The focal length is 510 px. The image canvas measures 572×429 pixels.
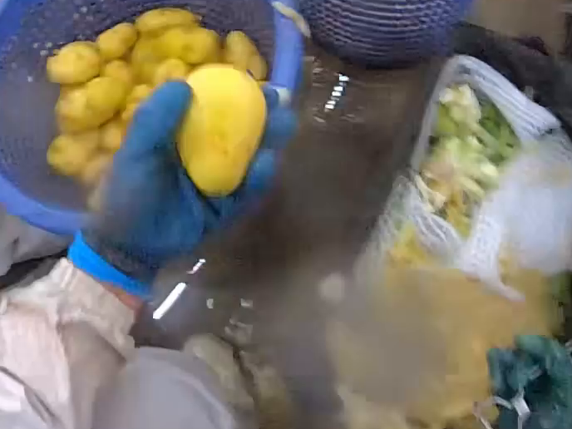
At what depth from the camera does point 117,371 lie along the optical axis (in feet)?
1.158

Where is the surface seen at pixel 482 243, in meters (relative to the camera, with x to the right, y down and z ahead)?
(0.243, 0.041, 0.599)

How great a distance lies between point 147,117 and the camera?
0.325 m

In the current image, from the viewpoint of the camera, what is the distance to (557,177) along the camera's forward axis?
592 millimetres

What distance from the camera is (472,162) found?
0.624 metres

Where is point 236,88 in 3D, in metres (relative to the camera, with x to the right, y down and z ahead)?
(-0.032, -0.084, 0.335)

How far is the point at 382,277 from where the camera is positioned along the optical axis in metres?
0.660

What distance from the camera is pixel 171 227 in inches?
13.98

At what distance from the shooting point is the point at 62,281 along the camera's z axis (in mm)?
331

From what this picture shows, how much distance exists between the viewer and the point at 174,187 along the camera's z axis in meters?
0.346

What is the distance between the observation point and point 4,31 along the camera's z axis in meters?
0.619
